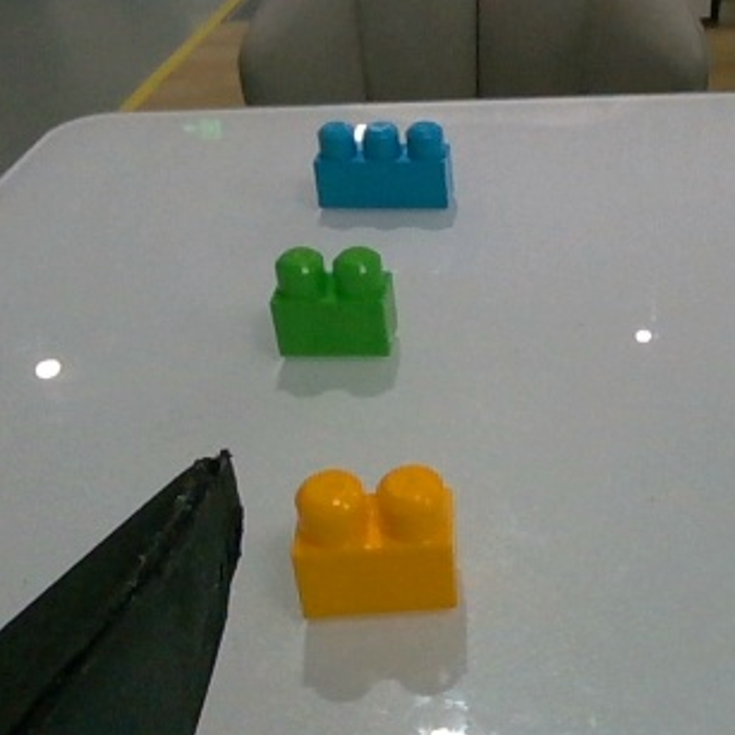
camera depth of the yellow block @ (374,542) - 15in
